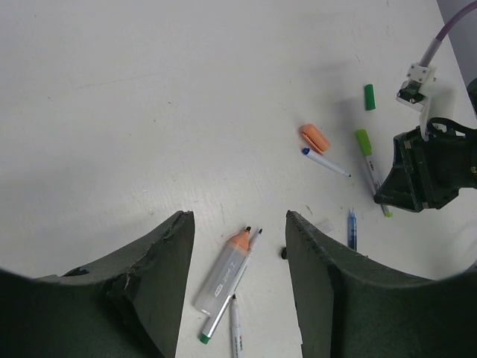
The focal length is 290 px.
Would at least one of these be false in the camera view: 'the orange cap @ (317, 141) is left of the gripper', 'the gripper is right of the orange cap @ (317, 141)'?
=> Yes.
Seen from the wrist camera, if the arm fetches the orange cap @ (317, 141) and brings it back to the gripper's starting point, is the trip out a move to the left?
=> No.
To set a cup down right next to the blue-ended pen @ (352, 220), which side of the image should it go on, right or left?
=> Right.
